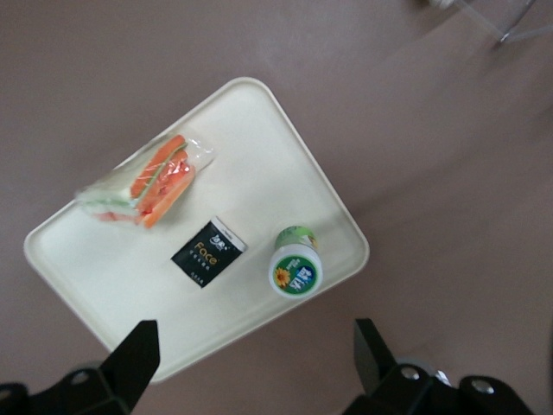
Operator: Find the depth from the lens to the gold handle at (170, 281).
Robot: I can't spot any gold handle.
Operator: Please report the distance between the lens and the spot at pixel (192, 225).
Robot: Looks like 41.4 cm.
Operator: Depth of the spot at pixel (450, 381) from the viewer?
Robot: It's 45.3 cm away.
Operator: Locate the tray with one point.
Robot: (258, 137)
